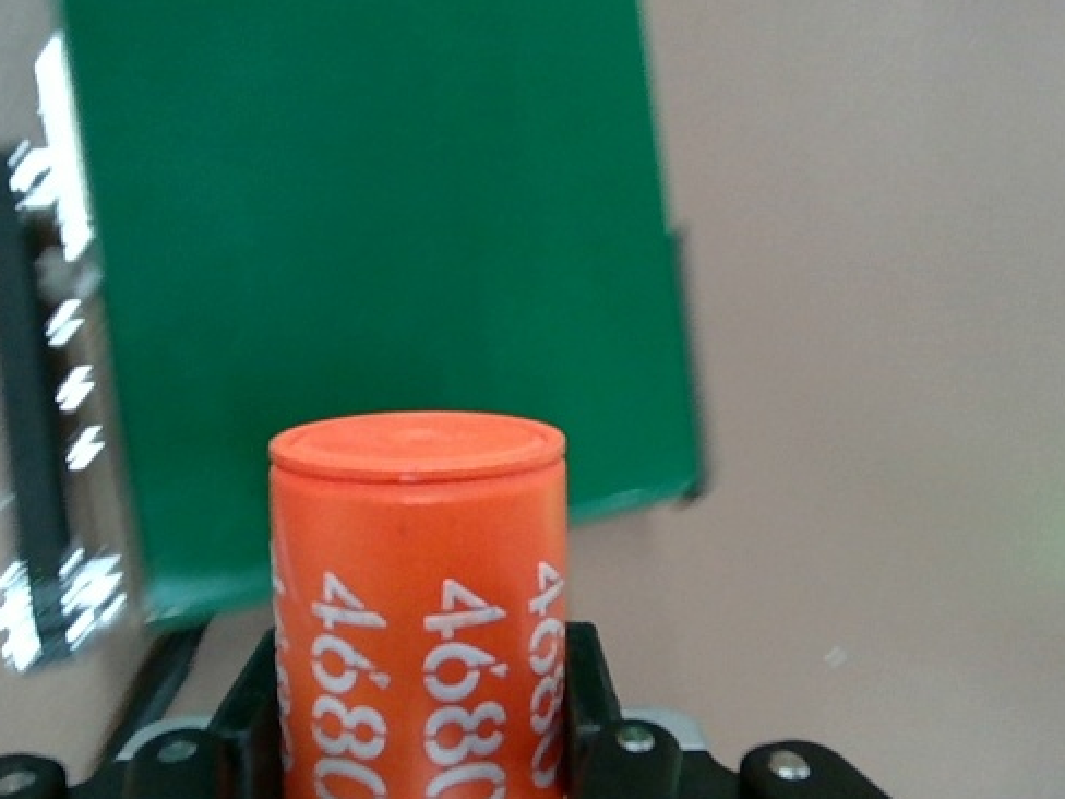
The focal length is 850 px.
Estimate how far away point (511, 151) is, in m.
0.221
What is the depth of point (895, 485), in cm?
36.2
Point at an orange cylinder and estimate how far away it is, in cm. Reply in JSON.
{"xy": [417, 525], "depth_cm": 11.2}
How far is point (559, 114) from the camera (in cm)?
22.5
